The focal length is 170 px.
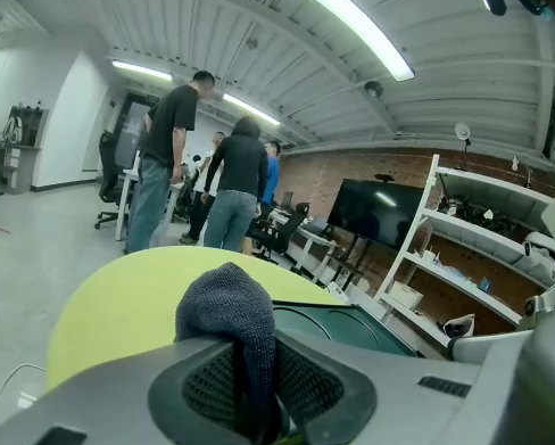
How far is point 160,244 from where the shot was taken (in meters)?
1.707

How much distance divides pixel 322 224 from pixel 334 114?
2.211m

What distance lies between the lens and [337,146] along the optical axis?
363.4 centimetres

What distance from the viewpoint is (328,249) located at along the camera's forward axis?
304.4 centimetres

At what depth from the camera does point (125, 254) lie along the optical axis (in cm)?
130.9

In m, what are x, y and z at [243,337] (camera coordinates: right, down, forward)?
(-0.016, 0.057, 0.073)

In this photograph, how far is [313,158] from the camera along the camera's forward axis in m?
4.400

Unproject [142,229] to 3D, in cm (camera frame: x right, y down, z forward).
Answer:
(-106.0, 2.7, 113.7)

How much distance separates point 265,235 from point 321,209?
1.555 m

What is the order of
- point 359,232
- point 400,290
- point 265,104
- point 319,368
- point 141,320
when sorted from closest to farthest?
1. point 319,368
2. point 141,320
3. point 400,290
4. point 359,232
5. point 265,104

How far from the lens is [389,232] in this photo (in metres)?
1.876

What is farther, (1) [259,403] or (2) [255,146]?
(2) [255,146]

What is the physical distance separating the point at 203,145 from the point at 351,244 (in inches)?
184.91

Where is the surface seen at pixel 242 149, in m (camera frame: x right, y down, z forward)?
(-0.262, -0.577, 1.313)

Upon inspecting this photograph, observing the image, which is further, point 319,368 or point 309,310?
point 309,310

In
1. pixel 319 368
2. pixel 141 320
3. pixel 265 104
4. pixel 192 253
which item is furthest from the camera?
pixel 265 104

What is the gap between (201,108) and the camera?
417.0 centimetres

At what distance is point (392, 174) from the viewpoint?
250.3cm

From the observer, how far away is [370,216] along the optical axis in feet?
7.029

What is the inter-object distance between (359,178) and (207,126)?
4.305 meters

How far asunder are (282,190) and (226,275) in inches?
199.84

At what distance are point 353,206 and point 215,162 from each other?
1.901 meters

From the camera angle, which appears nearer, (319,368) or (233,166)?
(319,368)
